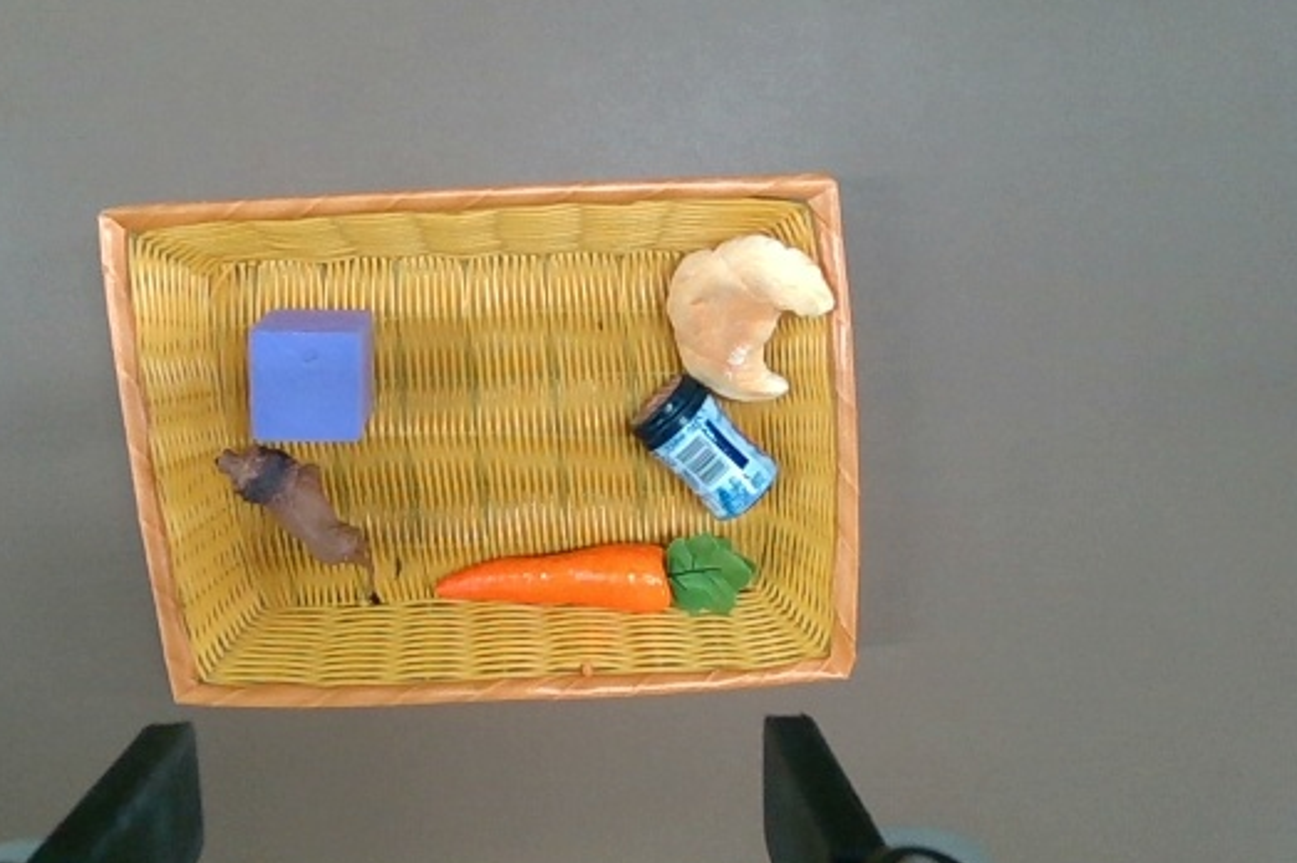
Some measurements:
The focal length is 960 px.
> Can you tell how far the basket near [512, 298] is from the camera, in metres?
0.570 m
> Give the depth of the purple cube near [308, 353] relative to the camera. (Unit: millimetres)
512 mm
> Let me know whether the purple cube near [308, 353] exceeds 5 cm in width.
yes
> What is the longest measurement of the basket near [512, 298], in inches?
15.4 in
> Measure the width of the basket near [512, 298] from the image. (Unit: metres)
0.280 m
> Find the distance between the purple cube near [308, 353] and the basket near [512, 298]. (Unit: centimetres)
12.6 cm
